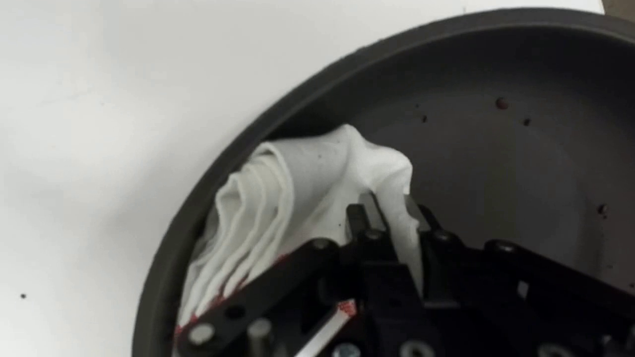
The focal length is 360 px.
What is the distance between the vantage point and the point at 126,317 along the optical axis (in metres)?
0.199

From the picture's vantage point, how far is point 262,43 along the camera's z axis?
17.1cm

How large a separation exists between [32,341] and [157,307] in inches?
3.97

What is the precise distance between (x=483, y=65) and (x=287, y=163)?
4.09 inches

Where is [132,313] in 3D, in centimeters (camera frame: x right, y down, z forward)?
(-10.1, 7.3, 19.9)

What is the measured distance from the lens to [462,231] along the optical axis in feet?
0.710

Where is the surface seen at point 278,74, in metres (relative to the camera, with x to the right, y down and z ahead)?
(-0.019, -0.051, 0.176)

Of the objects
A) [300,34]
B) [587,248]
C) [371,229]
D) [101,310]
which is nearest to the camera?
[371,229]

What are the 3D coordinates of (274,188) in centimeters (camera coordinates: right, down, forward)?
(-1.9, 0.4, 15.5)

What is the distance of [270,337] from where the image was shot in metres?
0.085

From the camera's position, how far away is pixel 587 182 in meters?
0.215

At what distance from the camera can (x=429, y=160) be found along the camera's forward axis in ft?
0.657

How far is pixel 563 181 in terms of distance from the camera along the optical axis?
214 mm

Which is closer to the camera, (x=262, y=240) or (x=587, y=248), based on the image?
(x=262, y=240)

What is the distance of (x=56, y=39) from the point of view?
15.8 centimetres

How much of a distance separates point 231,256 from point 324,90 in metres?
0.080

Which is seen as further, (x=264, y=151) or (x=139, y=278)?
(x=139, y=278)

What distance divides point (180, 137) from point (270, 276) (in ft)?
0.337

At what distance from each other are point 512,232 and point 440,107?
93 millimetres

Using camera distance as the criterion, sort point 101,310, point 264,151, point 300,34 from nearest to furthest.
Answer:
point 264,151
point 300,34
point 101,310

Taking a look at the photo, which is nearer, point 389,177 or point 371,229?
point 371,229

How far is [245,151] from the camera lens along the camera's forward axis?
150 mm

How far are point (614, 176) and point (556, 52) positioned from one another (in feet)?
0.320
